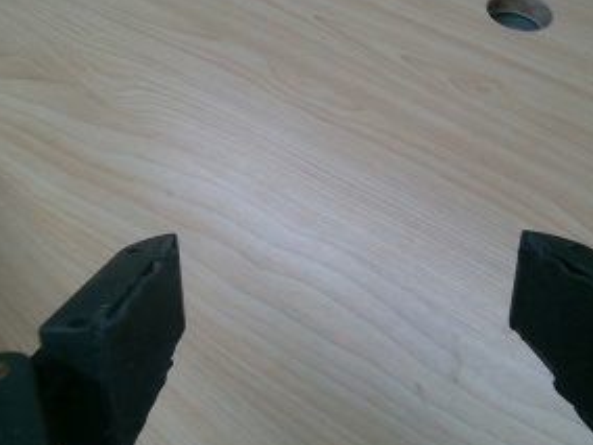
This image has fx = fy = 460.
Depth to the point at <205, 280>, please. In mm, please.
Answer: 229 mm
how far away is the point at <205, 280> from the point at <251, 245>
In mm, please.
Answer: 30 mm
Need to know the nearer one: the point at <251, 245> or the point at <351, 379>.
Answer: The point at <351, 379>
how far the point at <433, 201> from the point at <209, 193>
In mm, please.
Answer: 126 mm
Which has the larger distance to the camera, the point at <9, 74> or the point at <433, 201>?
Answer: The point at <9, 74>
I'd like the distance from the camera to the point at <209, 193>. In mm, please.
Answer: 258 mm
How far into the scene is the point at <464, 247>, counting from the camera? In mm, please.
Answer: 238 mm
